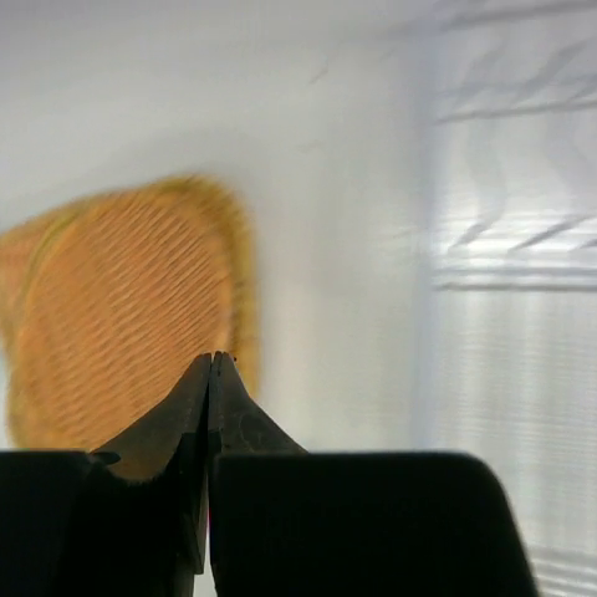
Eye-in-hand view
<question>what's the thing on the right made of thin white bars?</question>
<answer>It looks like a white wire rack.</answer>
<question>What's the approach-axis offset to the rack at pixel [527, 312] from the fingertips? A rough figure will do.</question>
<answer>roughly 10 cm</answer>
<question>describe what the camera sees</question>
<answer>A blurry view of a dark gripper in front of a whitish surface, with an orange woven-looking item with a yellowish rim on the left and a white wire rack on the right.</answer>
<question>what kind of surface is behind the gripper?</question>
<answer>It's a plain, smooth whitish surface.</answer>
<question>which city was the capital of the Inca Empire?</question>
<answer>Cusco was the capital of the Inca Empire.</answer>
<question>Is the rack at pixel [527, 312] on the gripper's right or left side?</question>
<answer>right</answer>
